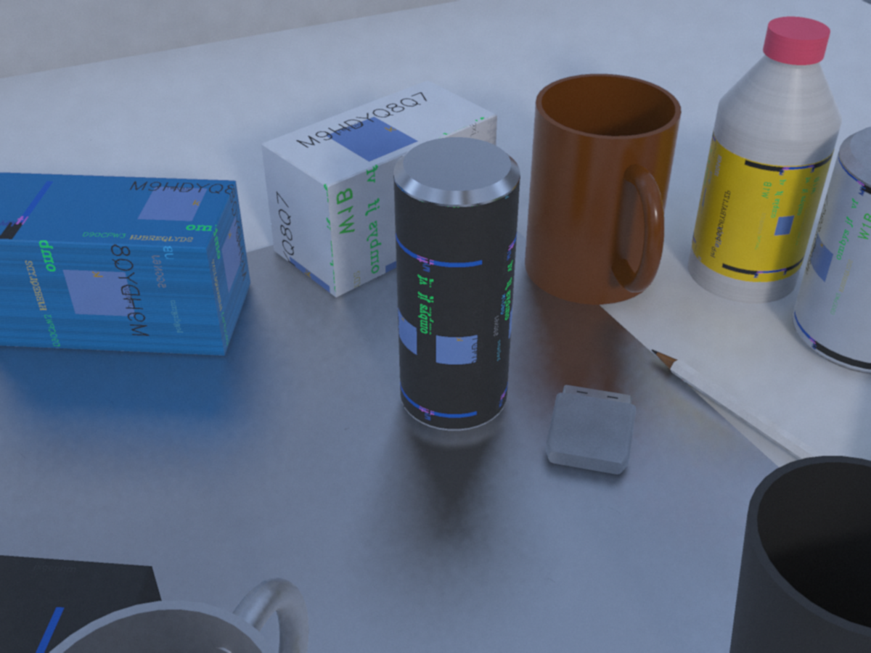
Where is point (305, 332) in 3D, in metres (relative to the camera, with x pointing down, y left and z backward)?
(0.003, 0.070, -0.541)

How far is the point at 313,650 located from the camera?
389 mm

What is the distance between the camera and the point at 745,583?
315 millimetres

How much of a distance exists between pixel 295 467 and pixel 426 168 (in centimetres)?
15.3

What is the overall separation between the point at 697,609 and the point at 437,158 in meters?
0.21

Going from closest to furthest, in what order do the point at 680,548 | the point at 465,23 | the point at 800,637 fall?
the point at 800,637 < the point at 680,548 < the point at 465,23

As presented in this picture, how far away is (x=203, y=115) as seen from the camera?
747 millimetres

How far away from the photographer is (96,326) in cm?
51.9

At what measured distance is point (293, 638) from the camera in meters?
0.34

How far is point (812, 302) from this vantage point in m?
0.52

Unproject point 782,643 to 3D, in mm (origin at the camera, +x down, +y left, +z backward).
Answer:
(96, -105, -301)

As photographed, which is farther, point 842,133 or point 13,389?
point 842,133

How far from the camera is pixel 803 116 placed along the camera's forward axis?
500 millimetres

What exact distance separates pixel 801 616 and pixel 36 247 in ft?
1.25

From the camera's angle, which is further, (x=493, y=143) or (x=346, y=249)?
(x=493, y=143)

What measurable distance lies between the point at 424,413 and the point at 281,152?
6.84 inches

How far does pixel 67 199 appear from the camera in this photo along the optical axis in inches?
20.34
